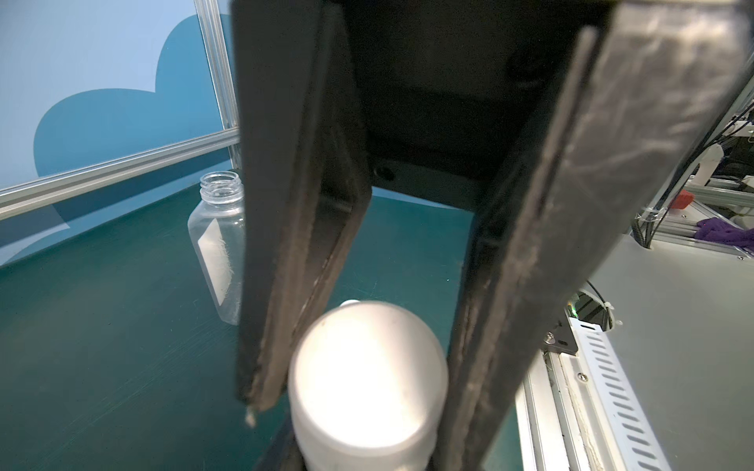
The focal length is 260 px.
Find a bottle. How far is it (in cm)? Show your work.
Location: (216, 219)
Opposite edges: (216, 171), (216, 307)
Span in the image = 307 - 171 = 136 px
True span ≈ 13.5 cm
Distance = focal length * true span / span in the image = 260 * 13.5 / 136 = 25.8 cm
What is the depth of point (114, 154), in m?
0.48
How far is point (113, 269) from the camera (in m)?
0.37
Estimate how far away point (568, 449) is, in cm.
23.9
